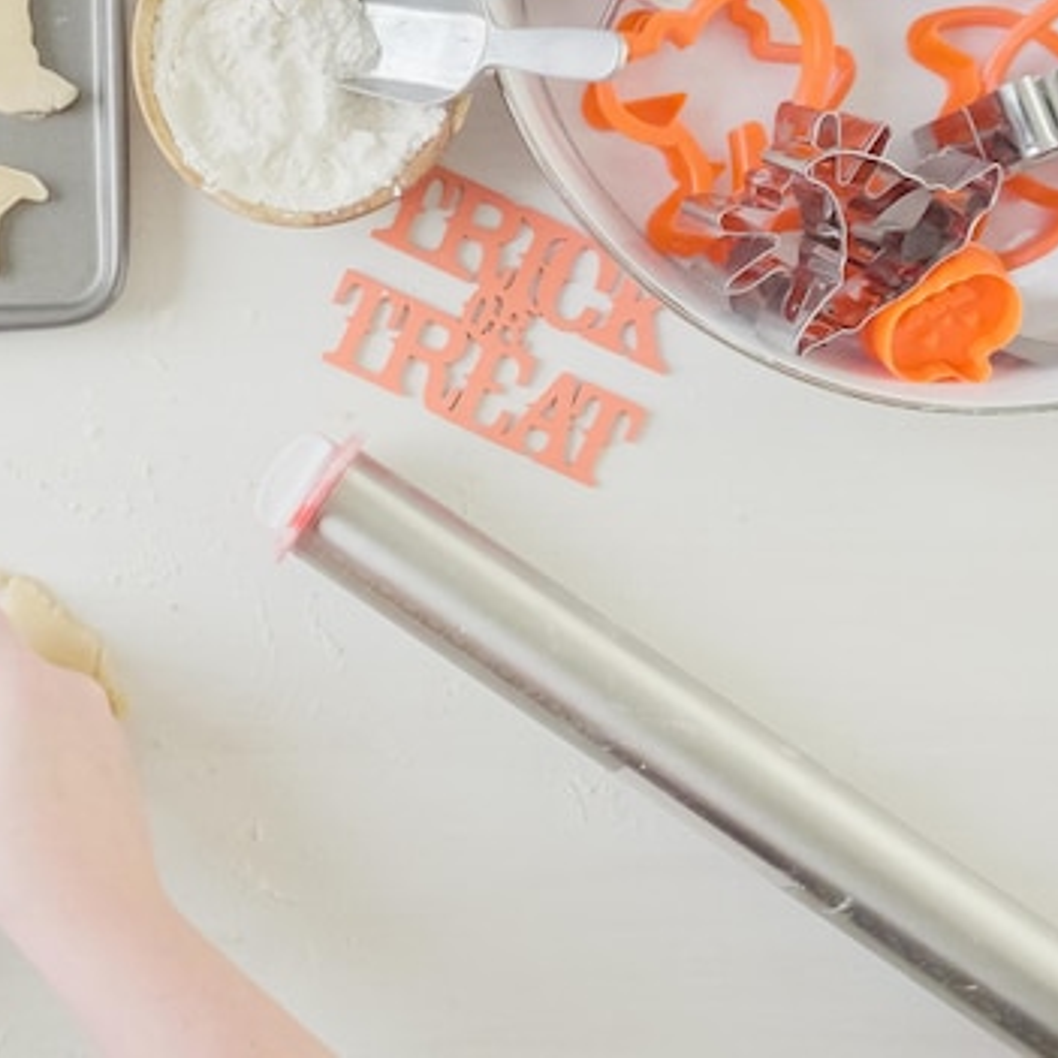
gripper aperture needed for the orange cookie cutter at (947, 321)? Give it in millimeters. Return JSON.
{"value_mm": 44}
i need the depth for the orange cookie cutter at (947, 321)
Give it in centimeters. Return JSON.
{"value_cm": 92.9}
